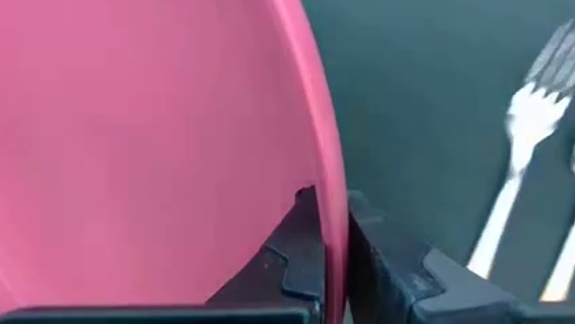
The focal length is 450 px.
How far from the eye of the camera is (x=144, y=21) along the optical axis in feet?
0.391

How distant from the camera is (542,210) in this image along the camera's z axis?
252 mm

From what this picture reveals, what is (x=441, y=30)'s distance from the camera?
0.905 ft

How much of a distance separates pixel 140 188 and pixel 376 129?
0.561 ft

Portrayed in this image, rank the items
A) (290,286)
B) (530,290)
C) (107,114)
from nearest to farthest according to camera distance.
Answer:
(290,286) → (107,114) → (530,290)

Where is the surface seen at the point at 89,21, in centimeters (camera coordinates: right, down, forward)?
(-5.6, -4.0, 12.6)

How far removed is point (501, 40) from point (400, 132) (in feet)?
0.285

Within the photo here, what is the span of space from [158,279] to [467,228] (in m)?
0.186

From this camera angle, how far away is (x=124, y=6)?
4.73 inches

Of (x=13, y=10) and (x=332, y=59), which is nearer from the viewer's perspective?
(x=13, y=10)

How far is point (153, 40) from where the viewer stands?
0.394 feet

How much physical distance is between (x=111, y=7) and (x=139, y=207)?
5.9cm

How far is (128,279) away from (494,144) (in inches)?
8.47

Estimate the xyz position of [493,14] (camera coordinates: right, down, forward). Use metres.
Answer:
(0.131, -0.094, 0.272)

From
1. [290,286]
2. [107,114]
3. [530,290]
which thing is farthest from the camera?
[530,290]

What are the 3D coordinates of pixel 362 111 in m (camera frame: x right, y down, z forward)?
(0.047, -0.031, 0.275)

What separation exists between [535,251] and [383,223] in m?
0.210

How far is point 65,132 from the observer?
0.465ft

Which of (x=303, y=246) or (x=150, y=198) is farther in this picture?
(x=150, y=198)

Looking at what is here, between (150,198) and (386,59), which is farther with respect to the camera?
(386,59)

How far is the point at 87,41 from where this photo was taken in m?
0.128

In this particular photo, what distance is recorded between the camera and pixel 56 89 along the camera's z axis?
0.452ft

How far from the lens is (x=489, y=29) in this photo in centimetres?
27.1
